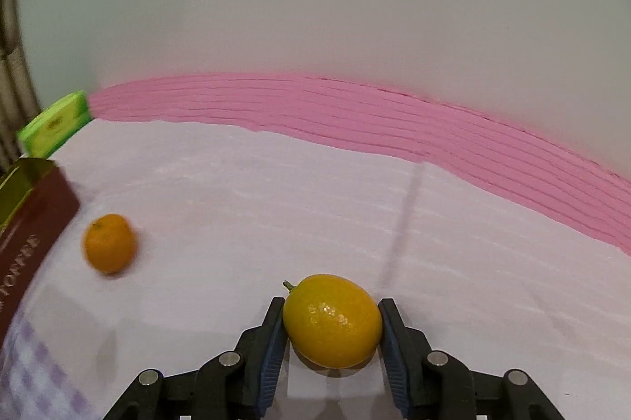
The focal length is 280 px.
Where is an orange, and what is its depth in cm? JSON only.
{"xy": [108, 243], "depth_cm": 12.1}
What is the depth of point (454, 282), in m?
0.139
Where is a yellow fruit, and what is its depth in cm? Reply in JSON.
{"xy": [332, 320], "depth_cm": 9.4}
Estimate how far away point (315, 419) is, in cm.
9.8
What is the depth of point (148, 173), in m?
0.199
